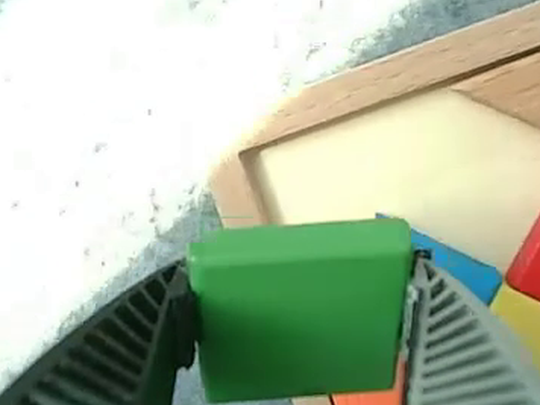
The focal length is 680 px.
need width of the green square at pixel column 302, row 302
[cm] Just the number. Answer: 3.7
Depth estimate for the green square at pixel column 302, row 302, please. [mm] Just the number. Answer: 127
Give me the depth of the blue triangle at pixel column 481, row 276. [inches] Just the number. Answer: 6.6
